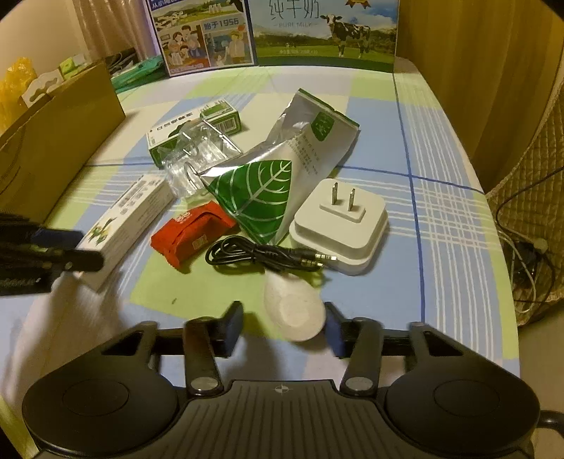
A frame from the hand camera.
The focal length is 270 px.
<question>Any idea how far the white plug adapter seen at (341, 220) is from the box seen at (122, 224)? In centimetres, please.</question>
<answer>~18.0 cm</answer>
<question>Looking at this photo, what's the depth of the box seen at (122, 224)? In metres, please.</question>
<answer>~0.200 m</answer>
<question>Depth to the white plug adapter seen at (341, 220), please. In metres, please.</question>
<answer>~0.178 m</answer>
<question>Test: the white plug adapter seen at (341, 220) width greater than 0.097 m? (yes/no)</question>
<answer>no</answer>
